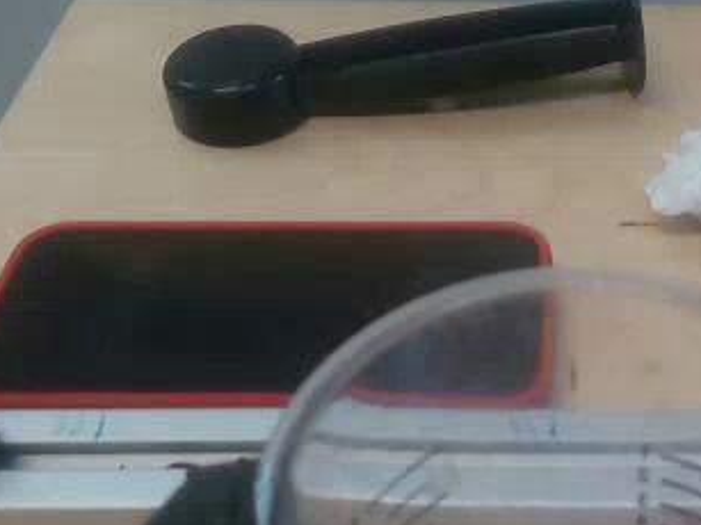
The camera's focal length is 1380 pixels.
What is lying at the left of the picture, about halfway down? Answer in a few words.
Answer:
A phone in a red case
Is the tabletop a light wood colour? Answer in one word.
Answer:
Yes
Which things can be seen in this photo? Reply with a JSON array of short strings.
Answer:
["black object with a round end and a long handle", "phone with a red edge", "clear round-rimmed object", "silver metal strips", "crumpled white item", "wooden tabletop"]
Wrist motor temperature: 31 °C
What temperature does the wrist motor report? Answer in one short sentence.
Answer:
The wrist motor reports 31 °C.
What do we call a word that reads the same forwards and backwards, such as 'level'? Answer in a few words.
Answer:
A palindrome
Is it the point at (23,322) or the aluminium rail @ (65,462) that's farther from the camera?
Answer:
The point at (23,322).
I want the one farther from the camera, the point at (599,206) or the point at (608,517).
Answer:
The point at (599,206).
